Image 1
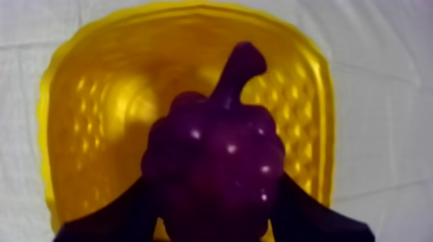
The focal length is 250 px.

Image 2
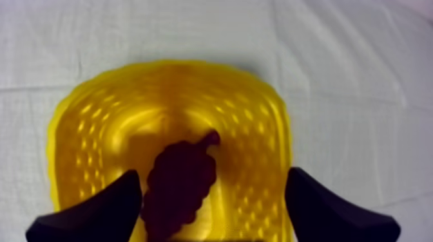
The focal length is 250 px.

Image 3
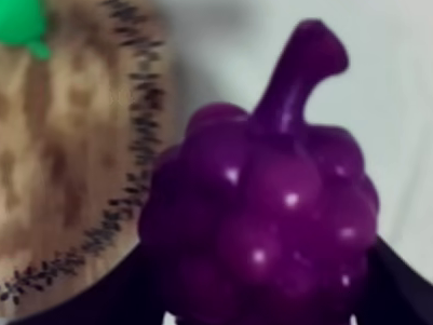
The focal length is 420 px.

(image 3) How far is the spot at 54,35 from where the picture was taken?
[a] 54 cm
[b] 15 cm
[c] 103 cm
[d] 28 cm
d
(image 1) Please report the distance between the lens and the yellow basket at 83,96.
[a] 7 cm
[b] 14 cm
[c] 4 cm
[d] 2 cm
b
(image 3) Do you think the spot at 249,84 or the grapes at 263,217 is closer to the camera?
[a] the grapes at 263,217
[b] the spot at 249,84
a
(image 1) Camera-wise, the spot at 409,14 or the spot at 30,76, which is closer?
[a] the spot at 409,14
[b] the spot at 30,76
b
